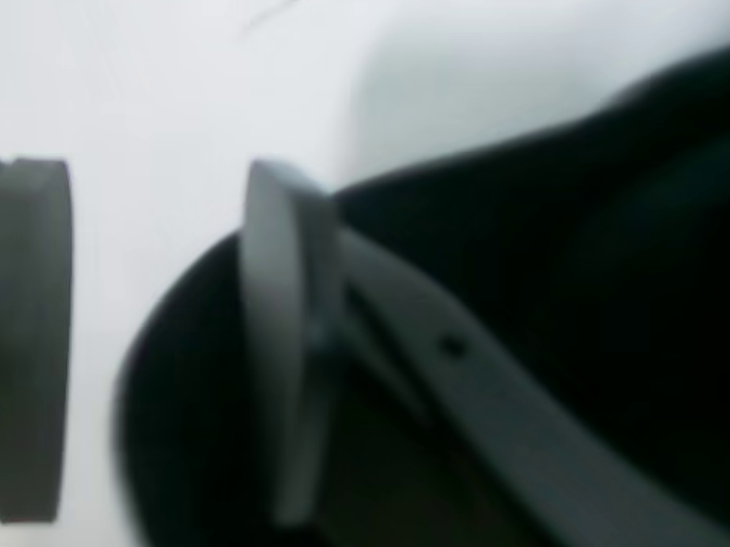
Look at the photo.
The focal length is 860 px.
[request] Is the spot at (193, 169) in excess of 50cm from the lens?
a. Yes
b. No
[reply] b. No
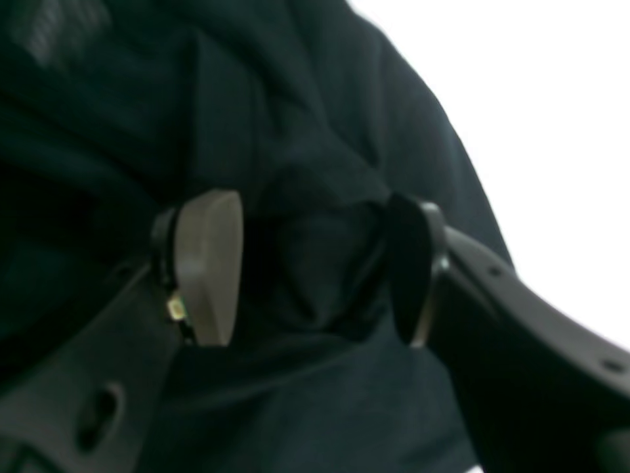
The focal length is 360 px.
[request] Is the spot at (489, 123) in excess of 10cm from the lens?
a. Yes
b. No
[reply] a. Yes
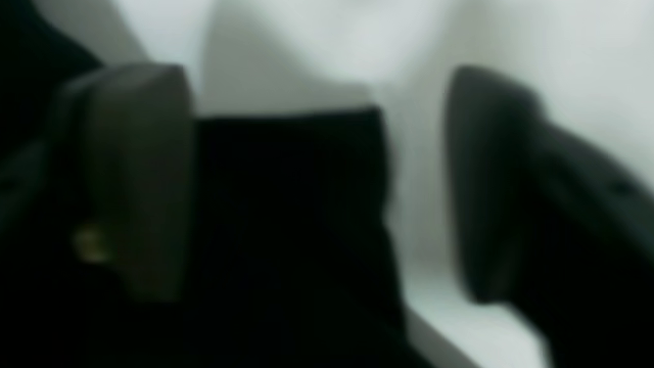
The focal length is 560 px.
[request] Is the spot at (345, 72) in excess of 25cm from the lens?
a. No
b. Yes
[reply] a. No
